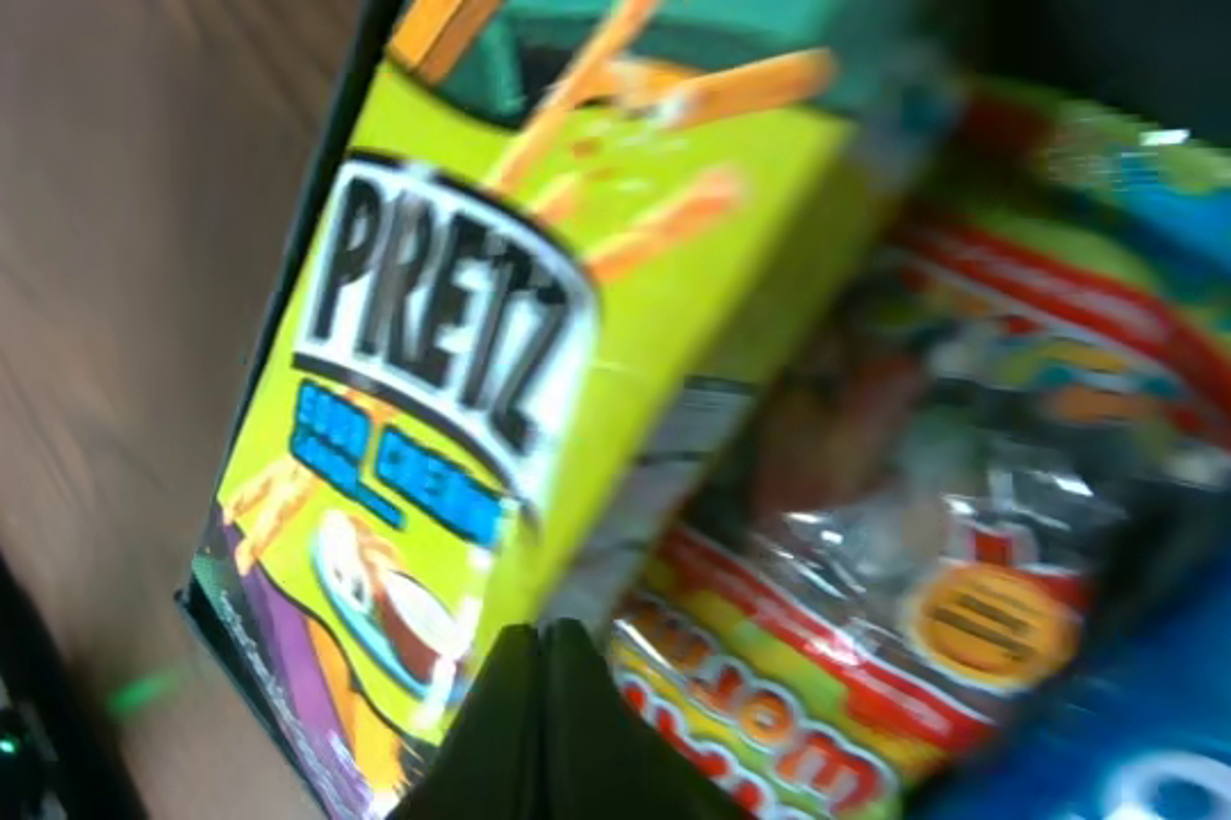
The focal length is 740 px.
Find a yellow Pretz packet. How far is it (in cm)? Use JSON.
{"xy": [580, 260], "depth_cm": 9.4}
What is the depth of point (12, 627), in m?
0.461
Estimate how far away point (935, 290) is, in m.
0.121
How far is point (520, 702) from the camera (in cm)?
7.0
